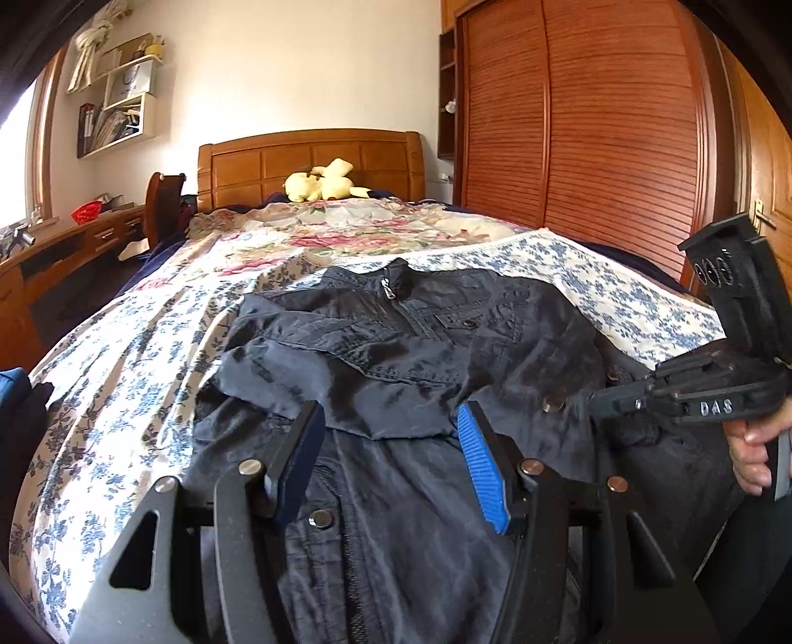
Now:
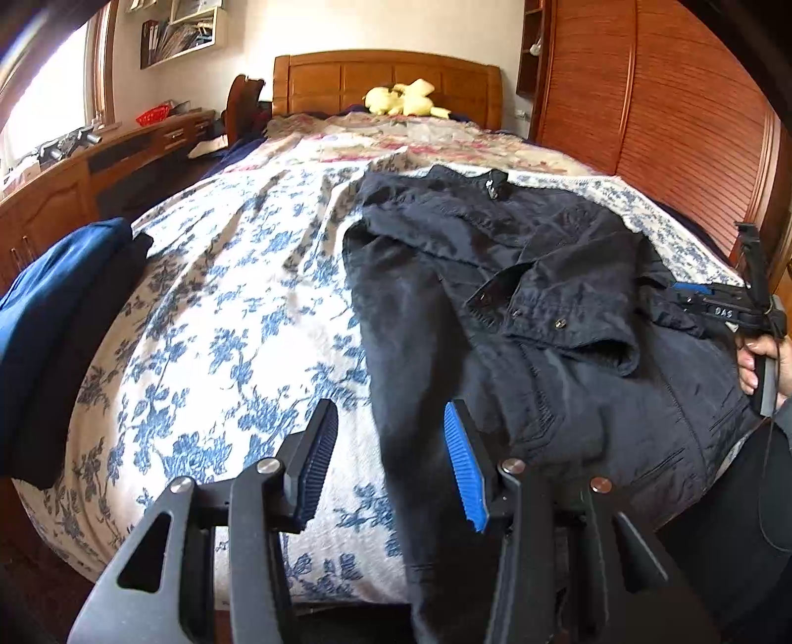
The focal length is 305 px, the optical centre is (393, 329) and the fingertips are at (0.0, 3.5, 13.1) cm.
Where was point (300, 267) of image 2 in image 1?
[159, 437]
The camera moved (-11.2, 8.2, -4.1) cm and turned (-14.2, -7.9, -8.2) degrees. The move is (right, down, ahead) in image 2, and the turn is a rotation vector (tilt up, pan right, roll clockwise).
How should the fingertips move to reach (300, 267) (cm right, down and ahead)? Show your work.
In image 1: (159, 437)
Lens distortion: too large to triangulate
Estimated depth ≈ 30.9 cm
Right of the camera ≈ -9.9 cm
Down from the camera ≈ -6.6 cm
Offset = (right, down, depth) − fingertips = (-9.9, -6.6, 30.9) − (0.0, 3.5, 13.1) = (-9.9, -10.1, 17.8) cm
Between the fingers? no
